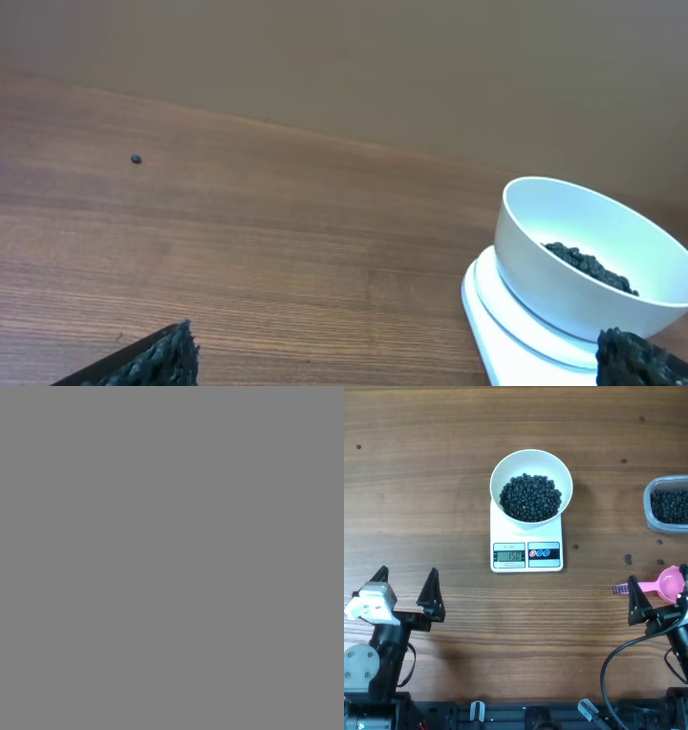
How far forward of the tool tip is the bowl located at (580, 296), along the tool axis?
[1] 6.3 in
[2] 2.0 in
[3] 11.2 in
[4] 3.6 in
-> [1] 6.3 in
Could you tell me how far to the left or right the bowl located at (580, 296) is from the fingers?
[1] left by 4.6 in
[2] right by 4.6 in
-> [2] right by 4.6 in
